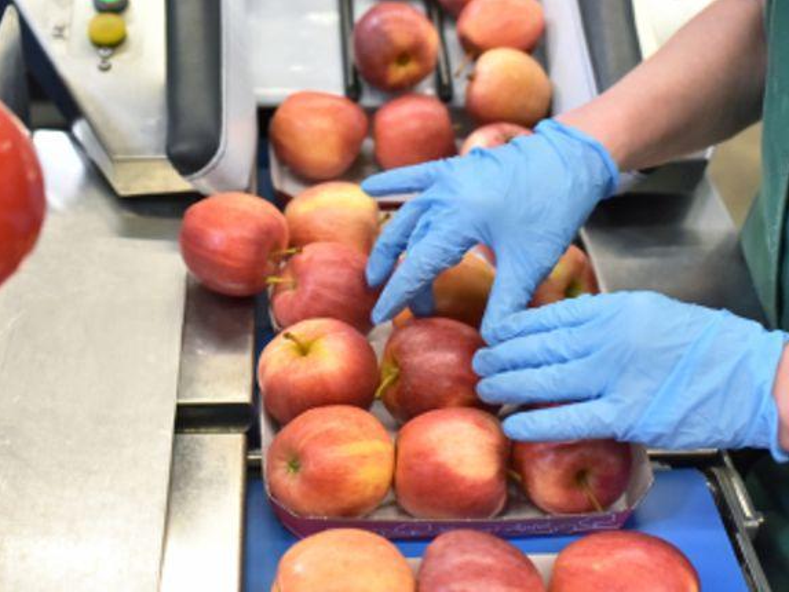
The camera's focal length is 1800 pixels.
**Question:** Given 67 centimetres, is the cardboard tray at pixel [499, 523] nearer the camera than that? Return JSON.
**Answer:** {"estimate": false}

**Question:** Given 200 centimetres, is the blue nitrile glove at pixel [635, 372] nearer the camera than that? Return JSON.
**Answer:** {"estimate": true}

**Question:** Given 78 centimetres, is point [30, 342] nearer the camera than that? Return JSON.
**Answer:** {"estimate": false}

